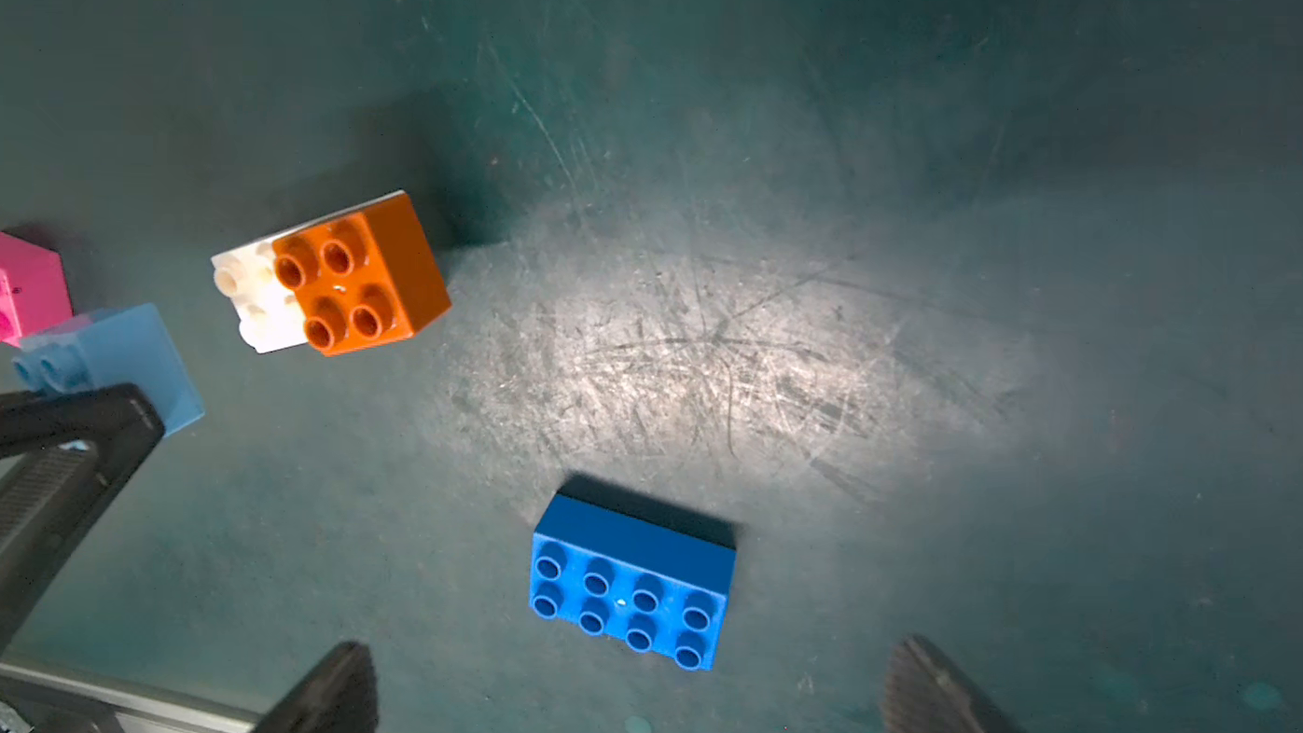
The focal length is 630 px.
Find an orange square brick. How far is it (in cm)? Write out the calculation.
Pixel: (361, 276)
Edge pixels: (298, 306), (431, 253)
Size in pixels = √((431 − 298)² + (306 − 253)²) = 143 px
True size ≈ 3.7 cm
Distance from the camera = focal length × true size ÷ size in pixels = 630 × 3.7 ÷ 143 = 16.3 cm
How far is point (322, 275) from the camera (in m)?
0.16
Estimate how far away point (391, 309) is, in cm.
16.2
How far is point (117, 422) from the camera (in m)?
0.15
